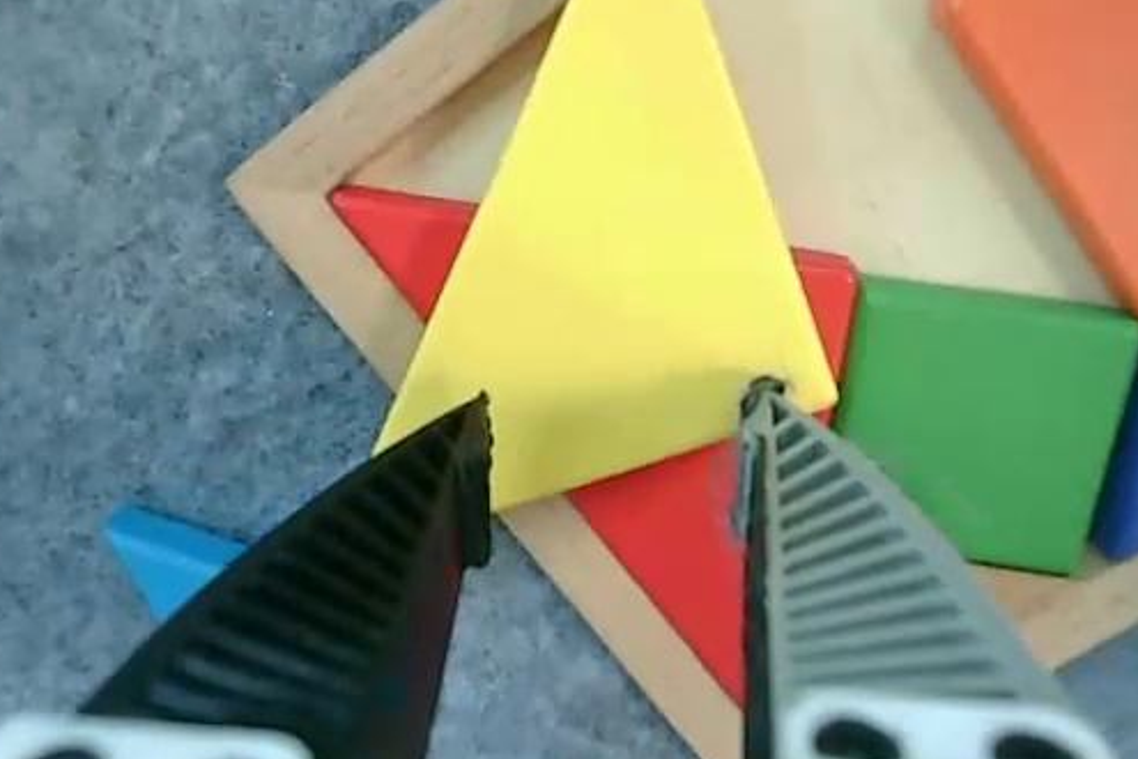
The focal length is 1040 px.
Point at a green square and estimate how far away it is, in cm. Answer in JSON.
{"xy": [985, 396], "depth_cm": 13.1}
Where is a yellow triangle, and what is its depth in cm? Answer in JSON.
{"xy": [624, 288], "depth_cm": 12.5}
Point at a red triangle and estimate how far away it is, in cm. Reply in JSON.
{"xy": [658, 518], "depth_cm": 14.0}
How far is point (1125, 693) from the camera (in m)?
0.151
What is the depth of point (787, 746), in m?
0.073
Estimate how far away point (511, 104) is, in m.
0.136
